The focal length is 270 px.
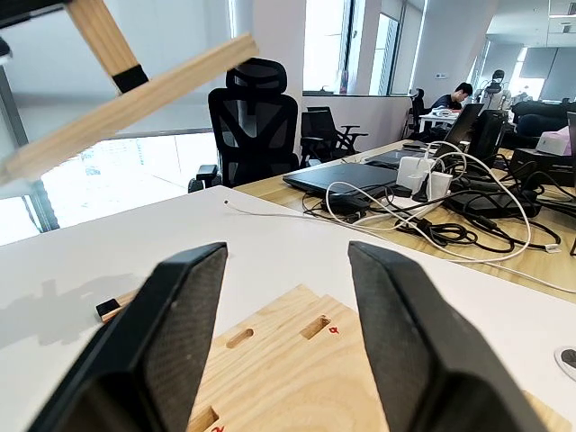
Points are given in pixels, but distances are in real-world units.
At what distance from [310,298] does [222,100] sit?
4.457ft

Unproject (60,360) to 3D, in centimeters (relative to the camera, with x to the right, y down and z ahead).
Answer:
(-22.1, 12.5, 26.4)

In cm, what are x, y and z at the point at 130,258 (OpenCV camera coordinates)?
(-24.3, 4.1, 42.3)

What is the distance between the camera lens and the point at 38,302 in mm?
334

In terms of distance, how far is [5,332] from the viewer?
29.1cm

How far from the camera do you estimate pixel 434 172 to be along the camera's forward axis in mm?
634

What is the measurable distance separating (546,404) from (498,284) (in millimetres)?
185

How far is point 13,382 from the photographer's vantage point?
0.241m

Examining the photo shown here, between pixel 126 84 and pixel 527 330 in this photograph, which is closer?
pixel 126 84

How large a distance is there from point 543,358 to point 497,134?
920 mm

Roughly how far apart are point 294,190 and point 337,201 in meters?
0.185

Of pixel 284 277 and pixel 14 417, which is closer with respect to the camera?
pixel 14 417

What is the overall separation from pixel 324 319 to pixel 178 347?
242 mm

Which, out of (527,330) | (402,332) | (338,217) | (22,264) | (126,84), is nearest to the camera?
(402,332)

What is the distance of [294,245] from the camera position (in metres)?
0.475

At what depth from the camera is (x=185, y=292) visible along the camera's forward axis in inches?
2.74

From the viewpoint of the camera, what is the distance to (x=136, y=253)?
1.434ft

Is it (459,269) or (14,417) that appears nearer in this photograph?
(14,417)

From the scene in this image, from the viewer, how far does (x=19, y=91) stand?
1068 mm

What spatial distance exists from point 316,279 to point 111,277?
0.286 metres

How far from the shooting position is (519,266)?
1.469ft

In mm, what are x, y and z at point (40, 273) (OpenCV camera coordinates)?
(-348, 58, 385)

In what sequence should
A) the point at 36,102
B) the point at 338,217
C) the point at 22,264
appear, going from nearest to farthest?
the point at 22,264, the point at 338,217, the point at 36,102
